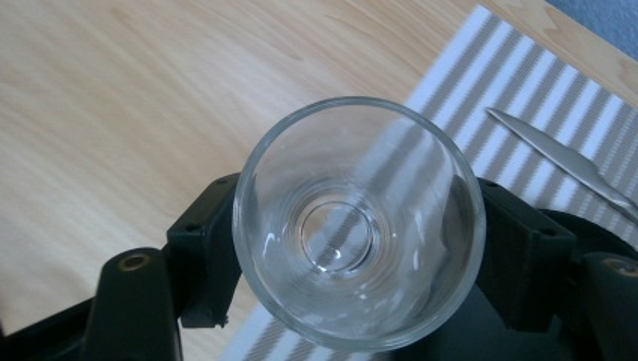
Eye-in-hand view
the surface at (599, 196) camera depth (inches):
10.2
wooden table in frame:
YES
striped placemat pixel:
(483, 83)
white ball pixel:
Not in this picture
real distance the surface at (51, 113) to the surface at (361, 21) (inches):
9.8
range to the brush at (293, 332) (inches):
Not in this picture
